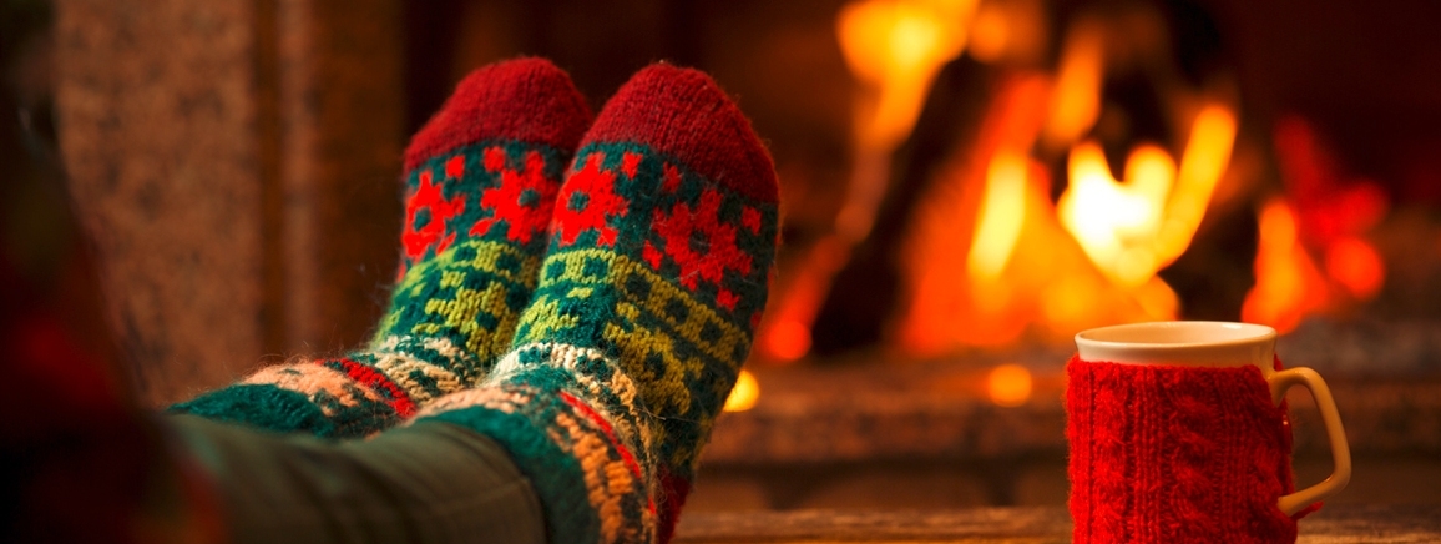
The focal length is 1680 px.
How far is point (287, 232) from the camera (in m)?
1.162
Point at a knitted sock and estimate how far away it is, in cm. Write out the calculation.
Position in the image: (441, 261)
Opposite edges: (317, 434), (569, 80)
Span in the image = sqrt((569 - 317)**2 + (434 - 80)**2) = 435 px
Real span ~ 22.7 cm
Distance = focal length * real span / span in the image = 1680 * 22.7 / 435 = 87.7 cm
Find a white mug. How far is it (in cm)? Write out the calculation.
Position in the image: (1225, 353)
Opposite edges: (1083, 331), (1349, 449)
Span in the image = sqrt((1349 - 1083)**2 + (449 - 331)**2) = 291 px
Real span ~ 11.1 cm
Distance = focal length * real span / span in the image = 1680 * 11.1 / 291 = 64.1 cm
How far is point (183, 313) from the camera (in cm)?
116.2
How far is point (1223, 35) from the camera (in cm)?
126.8
